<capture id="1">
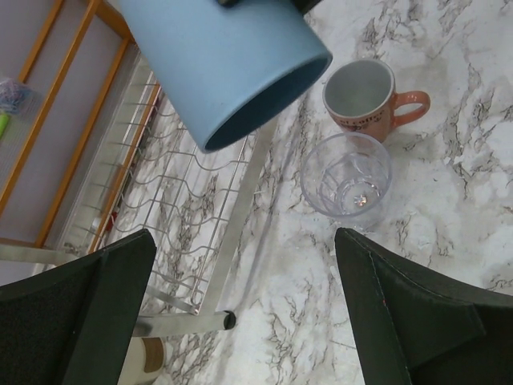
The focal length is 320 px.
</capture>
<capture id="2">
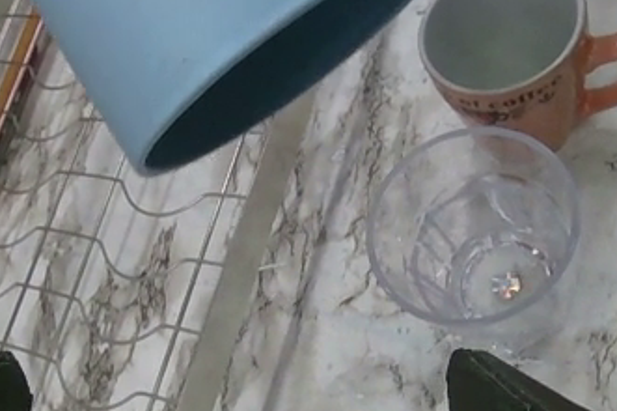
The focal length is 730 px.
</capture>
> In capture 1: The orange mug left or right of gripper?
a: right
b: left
a
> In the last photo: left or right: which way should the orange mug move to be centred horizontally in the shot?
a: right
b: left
b
